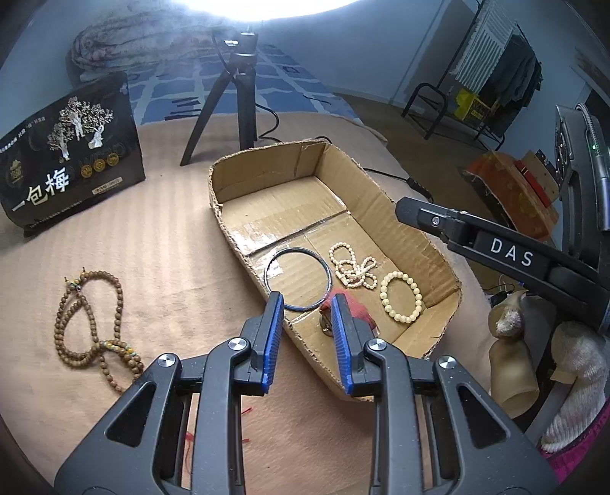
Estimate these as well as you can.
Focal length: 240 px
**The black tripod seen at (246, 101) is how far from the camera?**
Roughly 22.4 cm from the viewpoint.

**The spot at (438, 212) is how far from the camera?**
Roughly 13.0 cm from the viewpoint.

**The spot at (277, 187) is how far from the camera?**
Roughly 30.1 cm from the viewpoint.

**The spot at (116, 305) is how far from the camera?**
Roughly 16.9 cm from the viewpoint.

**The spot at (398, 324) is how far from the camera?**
Roughly 23.0 cm from the viewpoint.

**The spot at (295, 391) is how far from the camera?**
Roughly 17.6 cm from the viewpoint.

